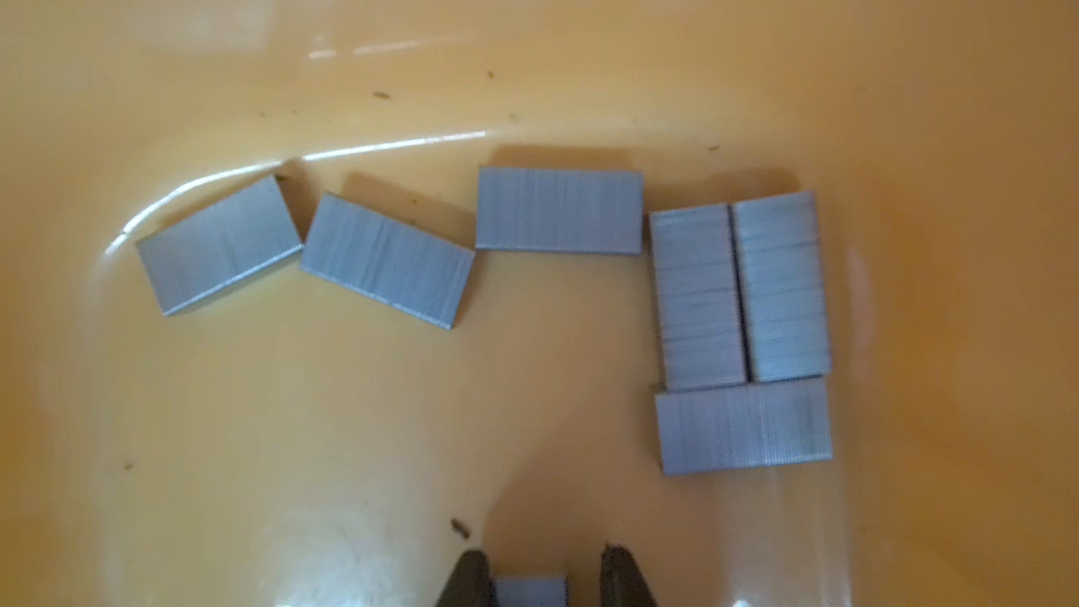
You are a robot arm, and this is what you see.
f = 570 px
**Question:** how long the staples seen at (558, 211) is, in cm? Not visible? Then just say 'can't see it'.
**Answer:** 2.6

